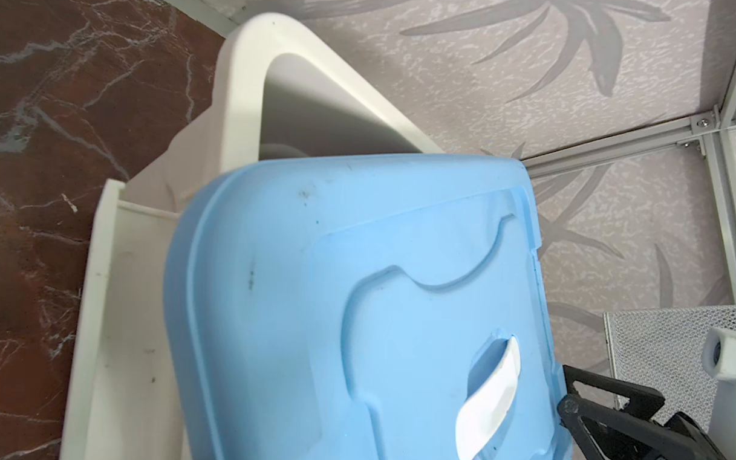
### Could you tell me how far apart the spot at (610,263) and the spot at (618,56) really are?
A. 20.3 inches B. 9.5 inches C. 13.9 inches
C.

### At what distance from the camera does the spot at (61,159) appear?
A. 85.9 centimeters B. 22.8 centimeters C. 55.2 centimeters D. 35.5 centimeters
B.

